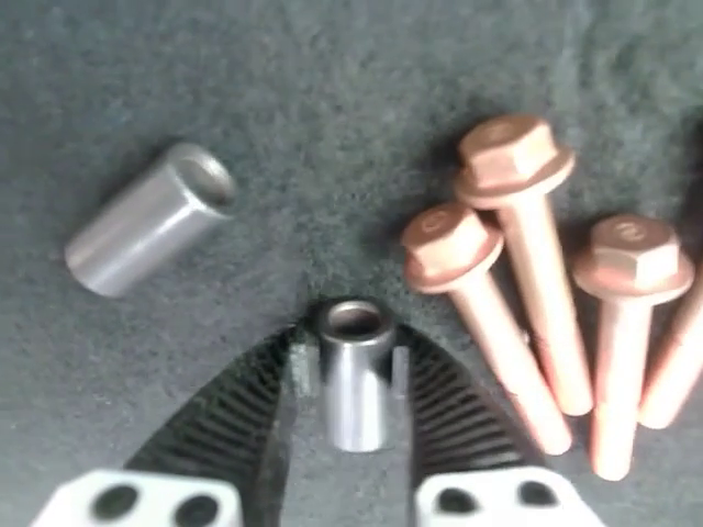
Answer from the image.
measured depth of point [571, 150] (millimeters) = 108
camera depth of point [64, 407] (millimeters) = 155
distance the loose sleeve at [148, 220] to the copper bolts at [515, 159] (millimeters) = 85
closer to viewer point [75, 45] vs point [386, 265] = point [75, 45]
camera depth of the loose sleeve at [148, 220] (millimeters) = 119
